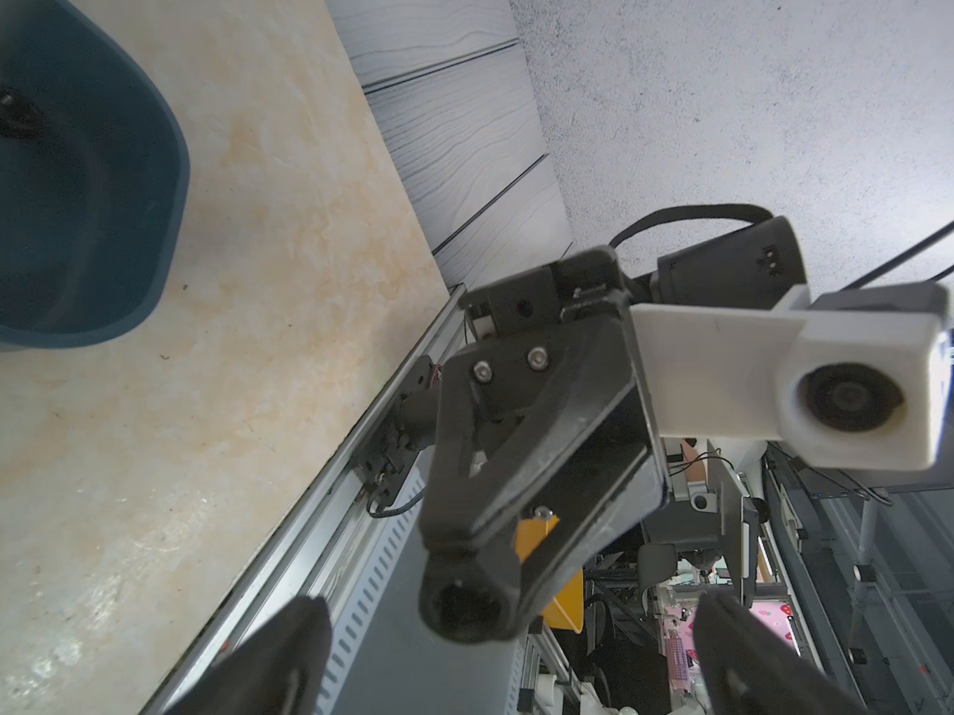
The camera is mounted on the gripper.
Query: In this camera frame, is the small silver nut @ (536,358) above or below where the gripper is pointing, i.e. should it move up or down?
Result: up
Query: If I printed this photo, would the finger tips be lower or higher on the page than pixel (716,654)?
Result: higher
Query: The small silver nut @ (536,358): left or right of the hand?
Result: right
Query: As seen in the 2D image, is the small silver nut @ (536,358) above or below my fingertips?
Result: above
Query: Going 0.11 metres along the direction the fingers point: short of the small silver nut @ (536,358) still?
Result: no
